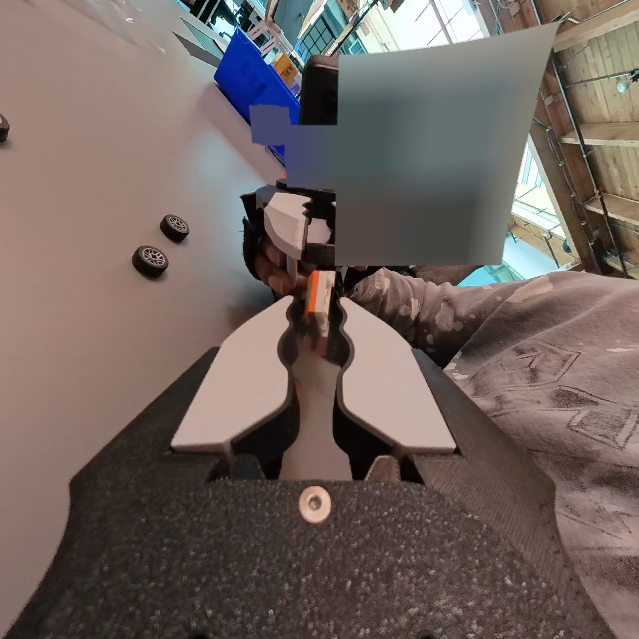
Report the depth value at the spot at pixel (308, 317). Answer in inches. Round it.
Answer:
About 4 in.
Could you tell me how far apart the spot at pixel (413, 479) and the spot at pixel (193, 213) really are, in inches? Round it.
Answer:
About 11 in.
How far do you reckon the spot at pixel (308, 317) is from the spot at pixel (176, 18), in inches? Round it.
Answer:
About 35 in.
